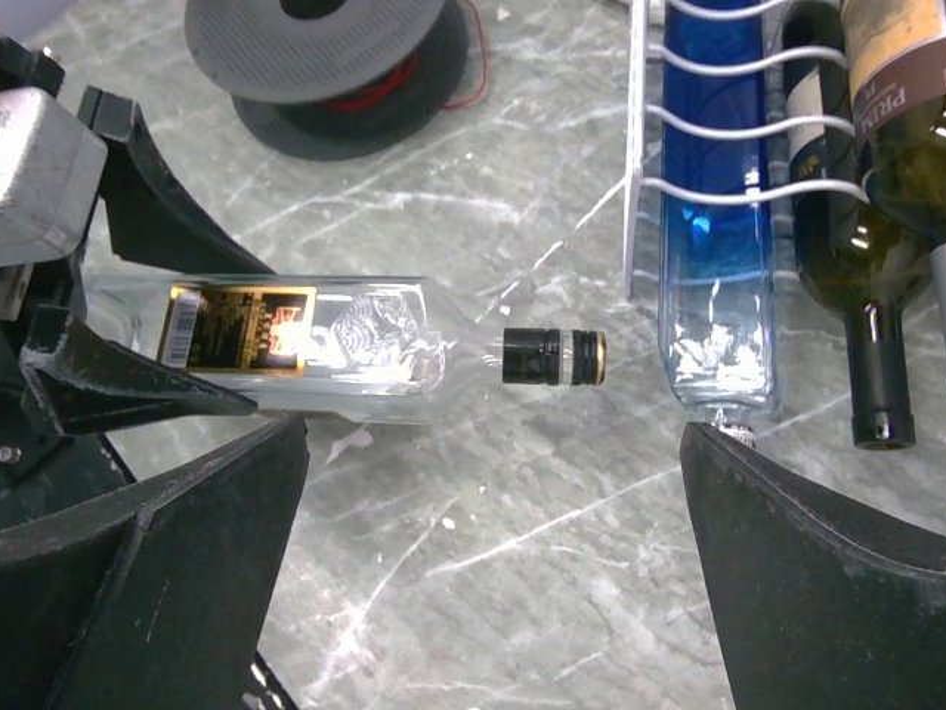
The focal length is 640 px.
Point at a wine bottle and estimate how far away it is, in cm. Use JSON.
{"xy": [358, 348], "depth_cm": 30.3}
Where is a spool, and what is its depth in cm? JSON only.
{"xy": [336, 70], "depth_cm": 43.1}
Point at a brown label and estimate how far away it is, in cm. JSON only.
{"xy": [902, 73], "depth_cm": 26.7}
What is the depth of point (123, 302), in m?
0.31
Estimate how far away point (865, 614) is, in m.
0.07
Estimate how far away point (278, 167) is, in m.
0.49
